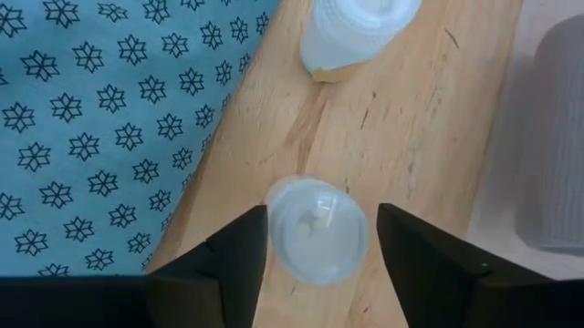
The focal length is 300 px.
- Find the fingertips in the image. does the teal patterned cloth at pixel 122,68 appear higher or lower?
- higher
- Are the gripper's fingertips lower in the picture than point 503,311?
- no
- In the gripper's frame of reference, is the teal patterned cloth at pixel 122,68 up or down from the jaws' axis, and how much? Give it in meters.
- up by 0.051 m
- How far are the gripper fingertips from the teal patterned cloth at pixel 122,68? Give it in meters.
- 0.092 m
